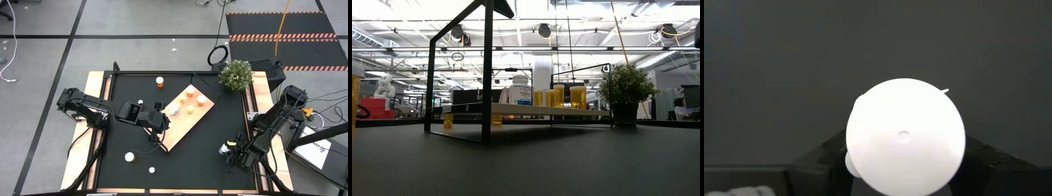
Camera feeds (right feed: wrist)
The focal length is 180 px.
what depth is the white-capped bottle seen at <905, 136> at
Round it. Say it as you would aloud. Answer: six centimetres
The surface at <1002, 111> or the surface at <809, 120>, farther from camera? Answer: the surface at <809, 120>
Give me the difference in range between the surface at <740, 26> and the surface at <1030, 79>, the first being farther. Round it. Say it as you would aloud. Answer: five centimetres
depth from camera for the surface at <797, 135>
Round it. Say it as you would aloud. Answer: sixteen centimetres
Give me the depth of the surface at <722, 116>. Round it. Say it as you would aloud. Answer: seventeen centimetres
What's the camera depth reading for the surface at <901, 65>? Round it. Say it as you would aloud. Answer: fifteen centimetres
